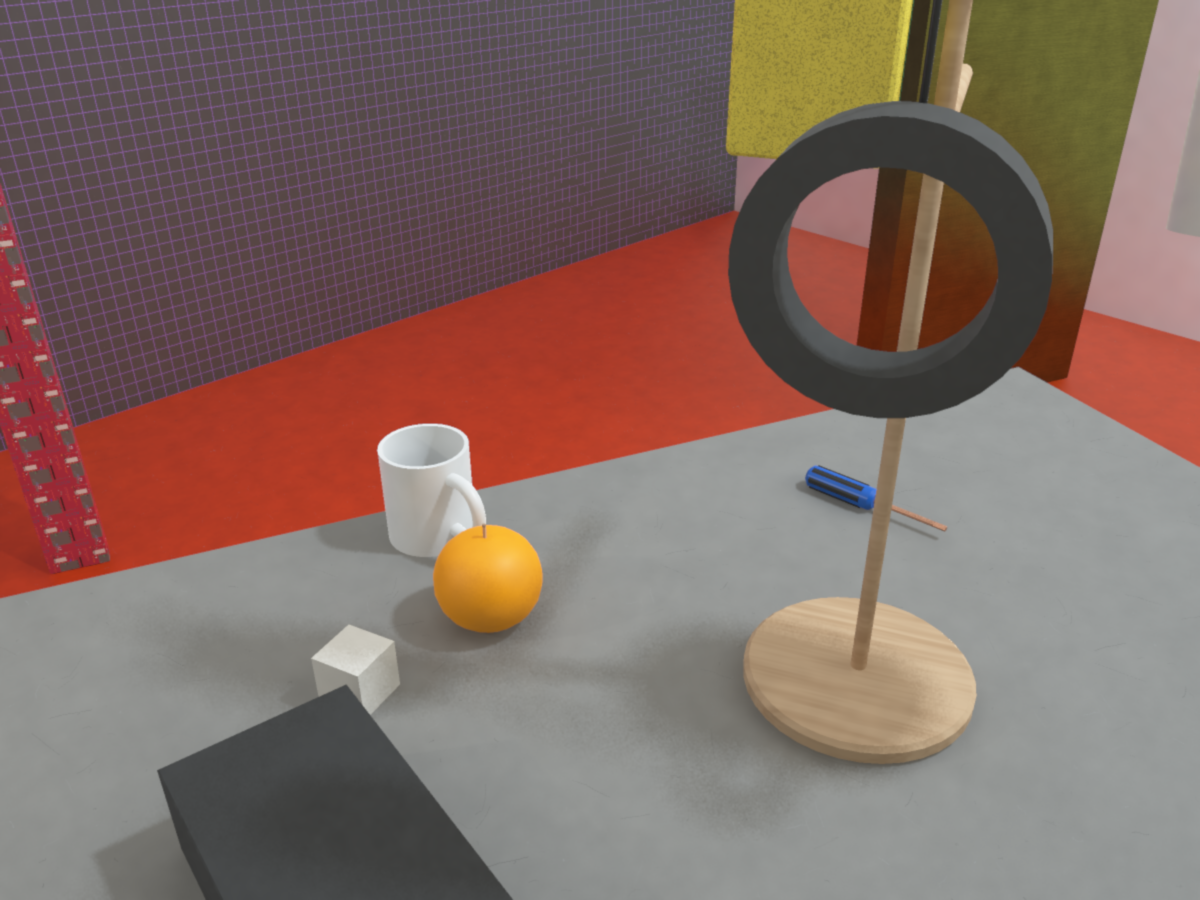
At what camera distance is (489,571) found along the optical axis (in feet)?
2.208

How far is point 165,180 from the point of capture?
2.865m

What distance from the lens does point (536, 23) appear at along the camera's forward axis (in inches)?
138.93

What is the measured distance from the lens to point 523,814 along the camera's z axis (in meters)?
0.578

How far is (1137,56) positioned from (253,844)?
2.940 m

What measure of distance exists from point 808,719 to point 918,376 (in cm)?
31.0

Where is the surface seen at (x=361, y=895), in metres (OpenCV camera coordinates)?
(-0.106, 0.198, 0.464)

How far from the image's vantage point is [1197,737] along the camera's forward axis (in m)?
0.624

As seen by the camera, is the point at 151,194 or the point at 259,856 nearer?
the point at 259,856

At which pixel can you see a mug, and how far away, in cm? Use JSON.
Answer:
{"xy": [427, 491], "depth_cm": 75.8}

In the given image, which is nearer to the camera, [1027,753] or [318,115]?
[1027,753]

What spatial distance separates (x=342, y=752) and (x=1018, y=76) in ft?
8.429

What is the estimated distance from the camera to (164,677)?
0.675 metres

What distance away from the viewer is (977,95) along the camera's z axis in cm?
254.0

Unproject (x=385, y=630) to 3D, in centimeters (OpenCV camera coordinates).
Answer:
(-14.7, 12.3, 71.4)

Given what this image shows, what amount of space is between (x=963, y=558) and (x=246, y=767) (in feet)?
1.716

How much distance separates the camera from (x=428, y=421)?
2.954 m

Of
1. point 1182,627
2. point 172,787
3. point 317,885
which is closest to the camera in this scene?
point 317,885

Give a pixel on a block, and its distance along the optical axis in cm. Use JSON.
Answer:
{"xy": [358, 666], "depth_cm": 63.0}
